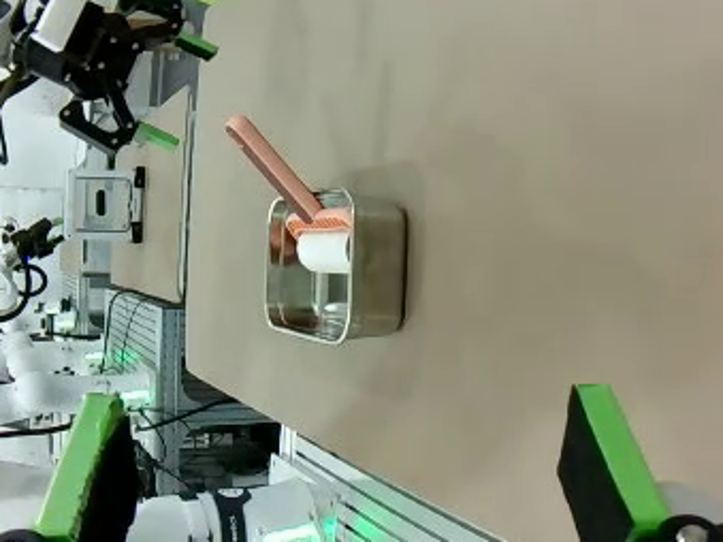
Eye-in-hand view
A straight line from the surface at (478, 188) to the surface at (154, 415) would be 170 centimeters long.
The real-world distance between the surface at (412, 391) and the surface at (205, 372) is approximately 56 centimeters.
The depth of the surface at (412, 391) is 61 centimeters.
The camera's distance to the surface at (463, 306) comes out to 56 centimeters.
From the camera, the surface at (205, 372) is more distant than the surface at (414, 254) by 49 centimeters.
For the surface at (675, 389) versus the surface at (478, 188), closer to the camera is the surface at (675, 389).
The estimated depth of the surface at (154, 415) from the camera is 205 centimeters.
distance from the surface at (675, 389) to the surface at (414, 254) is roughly 27 centimeters
